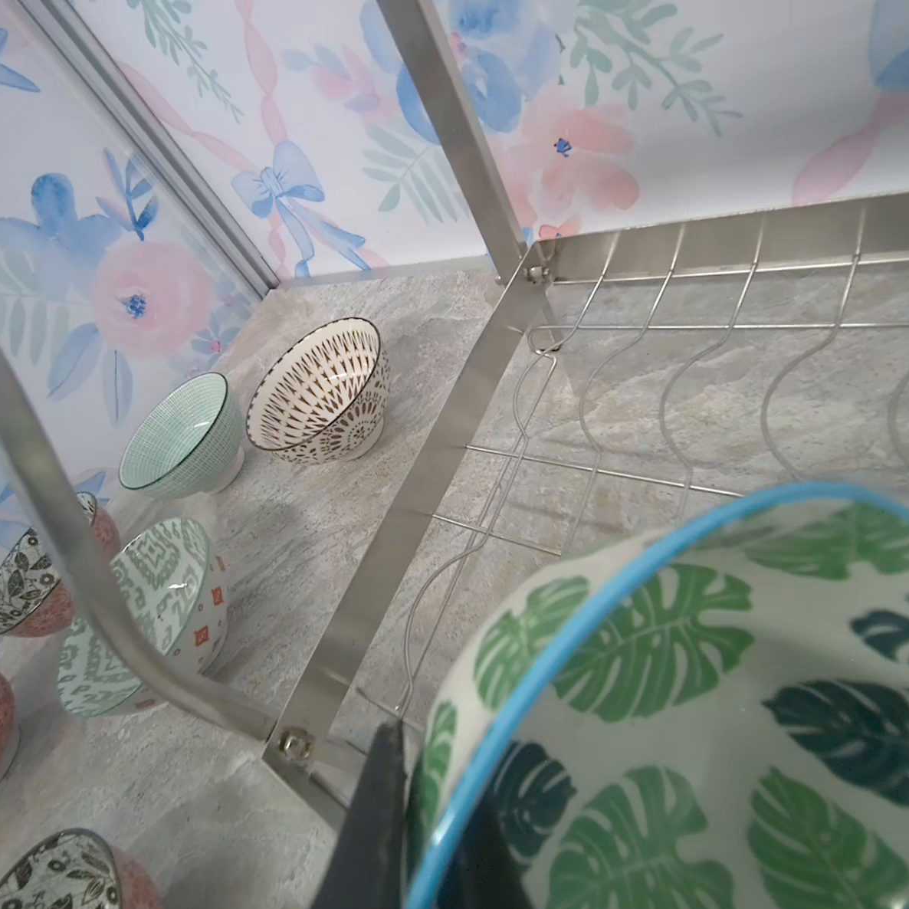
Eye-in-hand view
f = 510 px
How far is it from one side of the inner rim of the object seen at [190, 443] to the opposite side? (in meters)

0.108 m.

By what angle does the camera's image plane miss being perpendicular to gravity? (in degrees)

46 degrees.

